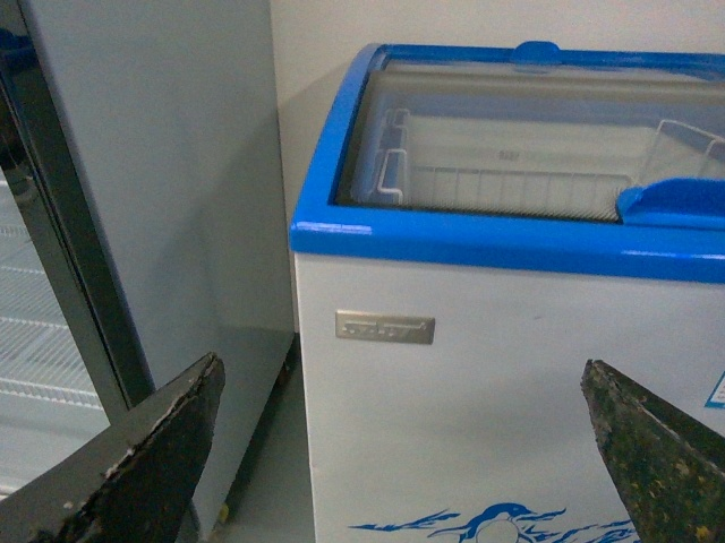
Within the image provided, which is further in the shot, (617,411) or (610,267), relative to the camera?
(610,267)

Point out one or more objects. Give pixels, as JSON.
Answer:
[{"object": "grey upright cabinet", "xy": [158, 205]}]

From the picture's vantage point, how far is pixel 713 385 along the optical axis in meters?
0.327

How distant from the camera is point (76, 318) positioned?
42.0 centimetres

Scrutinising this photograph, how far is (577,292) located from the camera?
0.295 meters

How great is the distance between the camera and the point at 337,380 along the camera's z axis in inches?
13.97

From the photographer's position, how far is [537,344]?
31.9 centimetres

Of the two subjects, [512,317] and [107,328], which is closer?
[512,317]

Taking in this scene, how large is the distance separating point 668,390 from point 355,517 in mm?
311

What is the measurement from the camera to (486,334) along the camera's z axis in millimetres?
318

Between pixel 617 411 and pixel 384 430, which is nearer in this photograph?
pixel 617 411

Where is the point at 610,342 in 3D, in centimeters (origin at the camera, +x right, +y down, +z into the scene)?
(17.3, 4.5, 31.4)

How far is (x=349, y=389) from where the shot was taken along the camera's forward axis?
358mm

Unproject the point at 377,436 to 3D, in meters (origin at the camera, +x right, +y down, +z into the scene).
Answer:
(0.013, 0.134, 0.383)

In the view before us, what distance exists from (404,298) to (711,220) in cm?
20.5

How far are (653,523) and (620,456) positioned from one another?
12mm

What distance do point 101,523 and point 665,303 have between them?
33.2 cm

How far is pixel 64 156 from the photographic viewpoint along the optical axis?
0.359 meters
